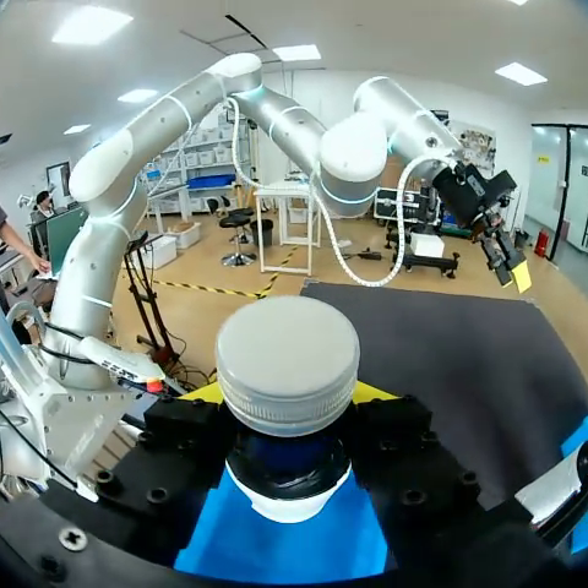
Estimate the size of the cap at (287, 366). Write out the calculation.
True size ≈ 4.0 cm
Endpoints: (218, 366), (357, 366)
Apparent size = 357 - 218 = 139 px
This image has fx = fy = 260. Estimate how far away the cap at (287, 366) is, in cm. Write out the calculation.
Distance = focal length × true size / apparent size = 260 × 4.0 / 139 = 7.5 cm
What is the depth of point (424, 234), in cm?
228.7
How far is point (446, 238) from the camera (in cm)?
323.4
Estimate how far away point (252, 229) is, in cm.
271.1
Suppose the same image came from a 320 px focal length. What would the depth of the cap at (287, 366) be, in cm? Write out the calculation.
Distance = focal length × true size / apparent size = 320 × 4.0 / 139 = 9.2 cm
